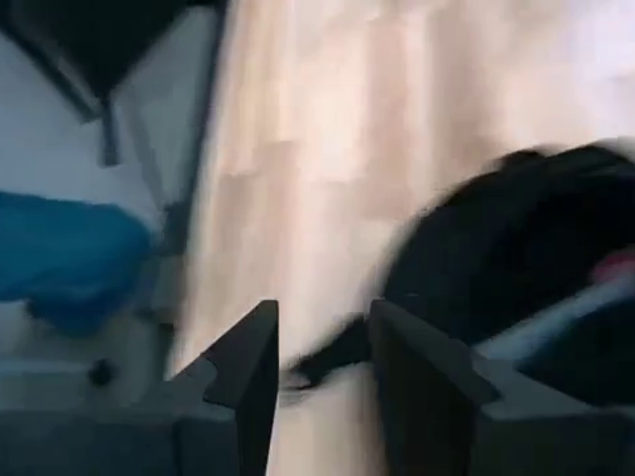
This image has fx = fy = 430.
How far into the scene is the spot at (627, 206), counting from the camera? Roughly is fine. 35 cm
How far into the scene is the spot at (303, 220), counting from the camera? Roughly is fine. 36 cm
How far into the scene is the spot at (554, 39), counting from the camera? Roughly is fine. 44 cm
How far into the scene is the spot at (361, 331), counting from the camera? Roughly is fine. 33 cm
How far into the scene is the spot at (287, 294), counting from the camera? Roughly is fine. 34 cm
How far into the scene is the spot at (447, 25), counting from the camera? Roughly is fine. 44 cm
